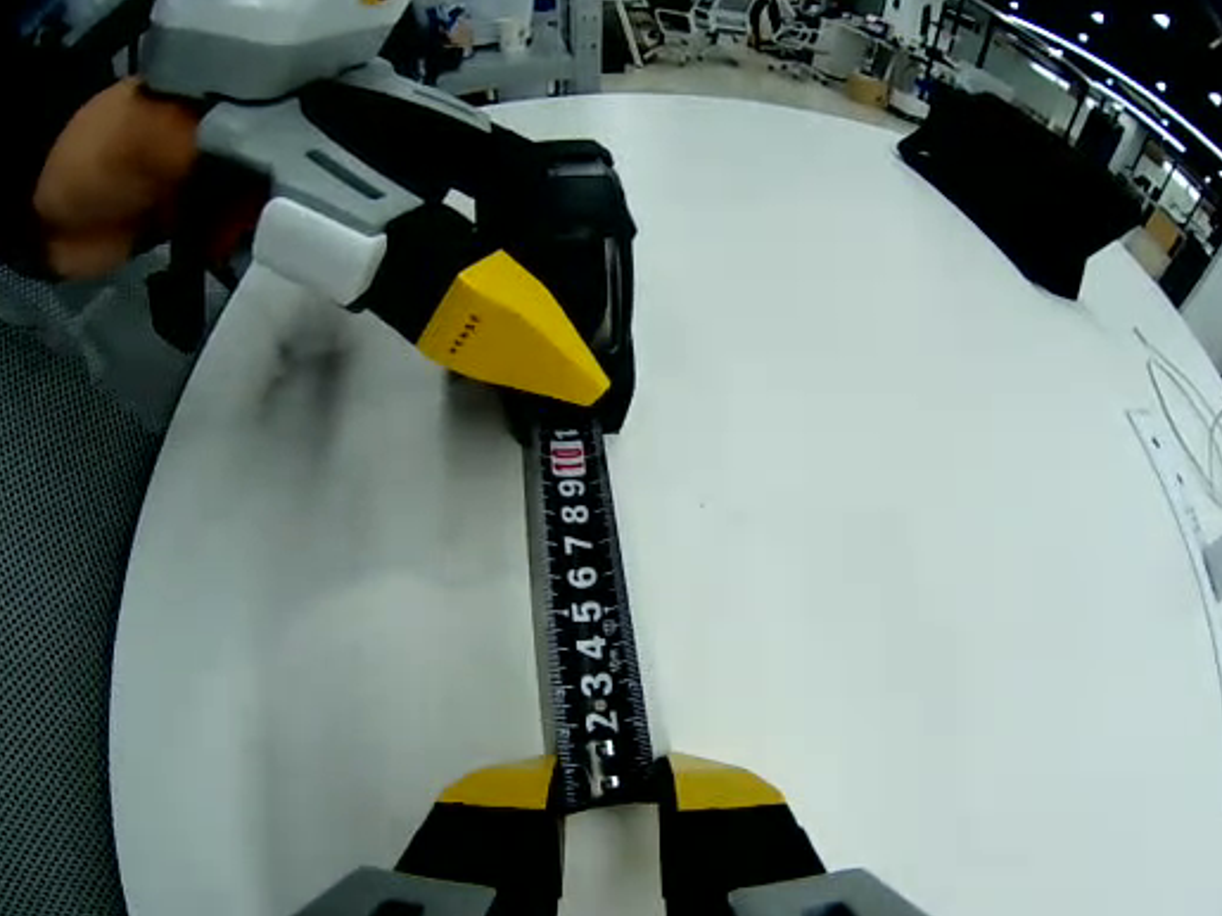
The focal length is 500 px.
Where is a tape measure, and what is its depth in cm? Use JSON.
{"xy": [584, 627], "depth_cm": 12.5}
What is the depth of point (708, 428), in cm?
17.3
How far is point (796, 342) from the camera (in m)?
0.195
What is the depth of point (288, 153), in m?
0.085
